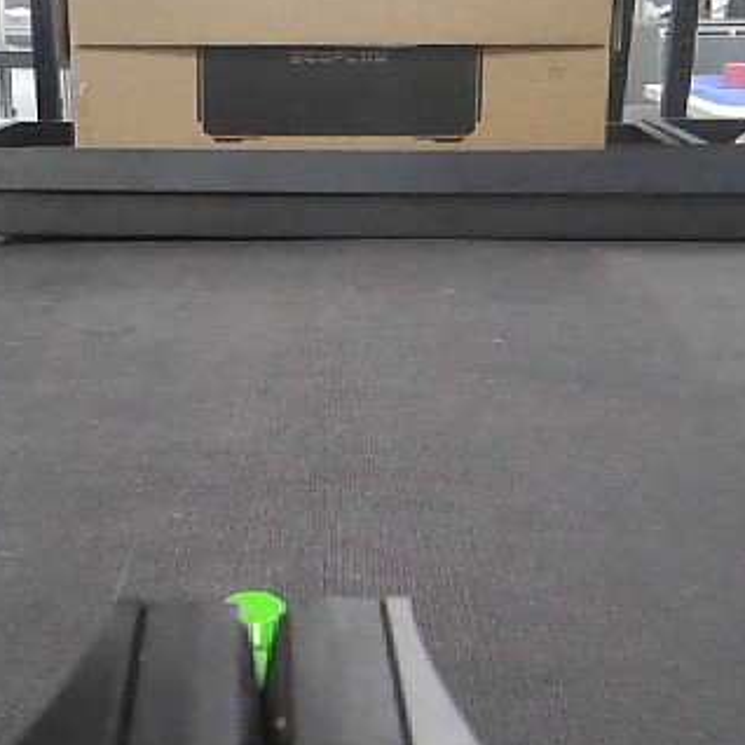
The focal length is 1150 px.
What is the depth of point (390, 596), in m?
0.44
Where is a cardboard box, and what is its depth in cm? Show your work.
Pixel: (331, 17)
Endpoints: (69, 15), (610, 15)
Size in pixels = 610 − 69 = 541 px
True size ≈ 44.5 cm
Depth = focal length × true size / size in pixels = 1150 × 44.5 / 541 = 94.6 cm
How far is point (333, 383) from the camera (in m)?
0.66
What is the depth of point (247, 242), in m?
0.98
